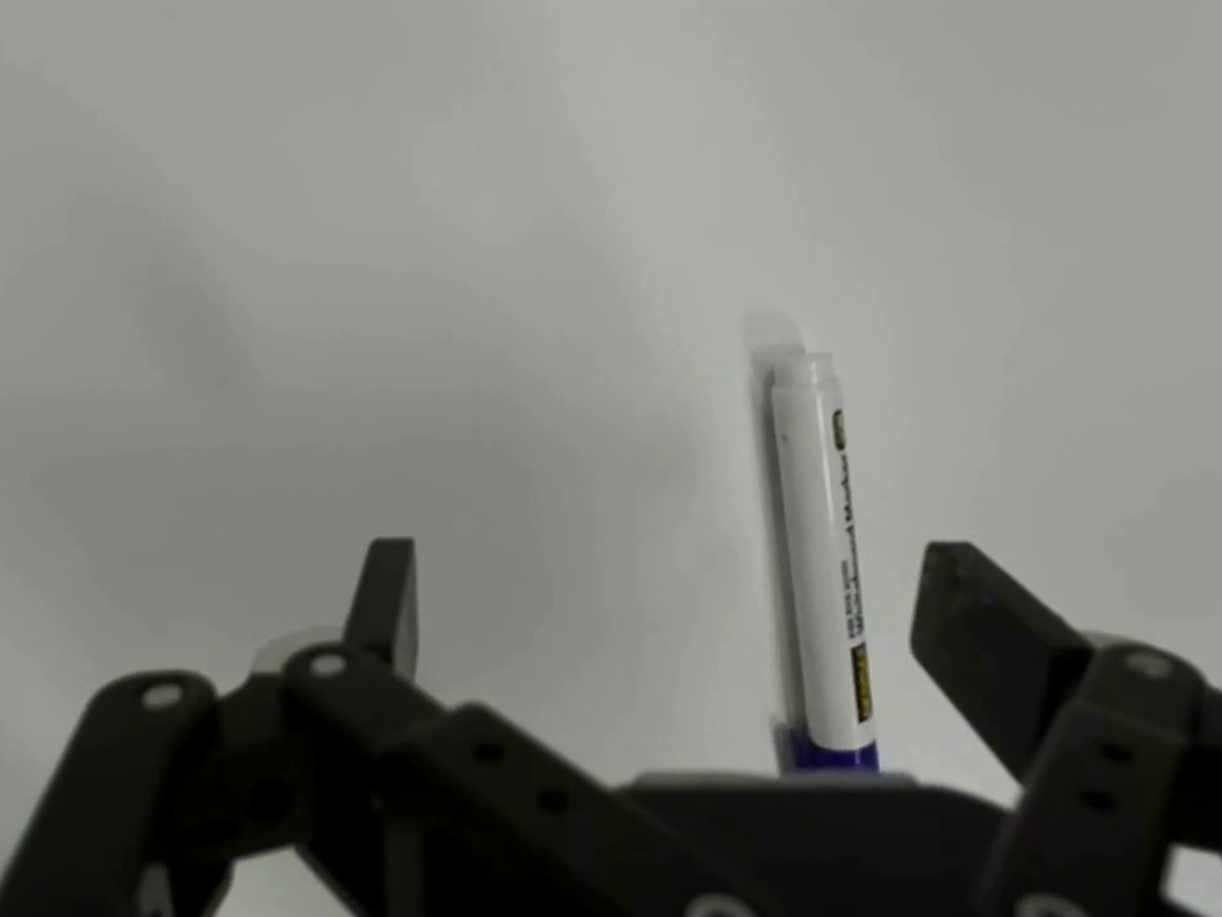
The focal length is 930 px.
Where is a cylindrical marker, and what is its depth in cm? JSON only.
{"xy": [834, 743], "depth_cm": 23.6}
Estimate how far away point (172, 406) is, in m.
0.208
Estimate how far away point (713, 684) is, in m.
0.237
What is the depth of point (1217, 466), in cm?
24.2
